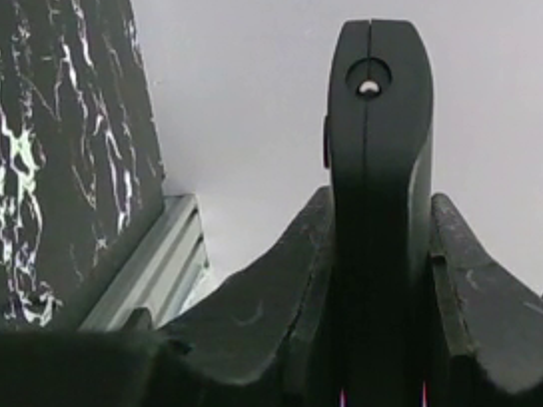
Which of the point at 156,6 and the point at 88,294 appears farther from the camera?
the point at 156,6

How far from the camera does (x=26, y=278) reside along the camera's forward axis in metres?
0.448

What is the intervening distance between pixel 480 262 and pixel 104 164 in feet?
1.609

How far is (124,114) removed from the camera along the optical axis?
2.052ft

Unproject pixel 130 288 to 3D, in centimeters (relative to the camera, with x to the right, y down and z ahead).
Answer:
(-10.0, 6.0, 60.2)

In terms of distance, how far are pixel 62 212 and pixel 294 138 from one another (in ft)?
1.036

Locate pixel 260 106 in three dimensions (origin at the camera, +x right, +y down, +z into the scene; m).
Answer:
(-0.009, -0.095, 0.762)

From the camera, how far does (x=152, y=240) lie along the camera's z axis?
68.1 centimetres

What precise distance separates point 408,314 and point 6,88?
378mm

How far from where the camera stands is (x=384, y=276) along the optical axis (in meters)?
0.105

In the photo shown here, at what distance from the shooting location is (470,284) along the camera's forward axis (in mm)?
99

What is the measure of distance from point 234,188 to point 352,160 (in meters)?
0.701

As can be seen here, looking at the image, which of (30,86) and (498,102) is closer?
(30,86)

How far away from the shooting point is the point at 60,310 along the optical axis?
48.4cm

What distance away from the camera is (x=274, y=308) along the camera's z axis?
0.306ft

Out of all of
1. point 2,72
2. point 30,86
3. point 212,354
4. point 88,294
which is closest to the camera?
point 212,354

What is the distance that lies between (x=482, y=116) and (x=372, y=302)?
66.6 centimetres

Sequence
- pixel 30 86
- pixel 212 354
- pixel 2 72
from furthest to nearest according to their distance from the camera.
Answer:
1. pixel 30 86
2. pixel 2 72
3. pixel 212 354

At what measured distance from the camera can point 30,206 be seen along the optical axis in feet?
1.507

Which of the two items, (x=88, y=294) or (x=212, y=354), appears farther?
(x=88, y=294)

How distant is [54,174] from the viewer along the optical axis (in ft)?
1.612

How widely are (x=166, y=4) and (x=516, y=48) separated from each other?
1.091 feet

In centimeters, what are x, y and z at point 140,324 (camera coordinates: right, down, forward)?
(-9.0, 8.4, 58.8)
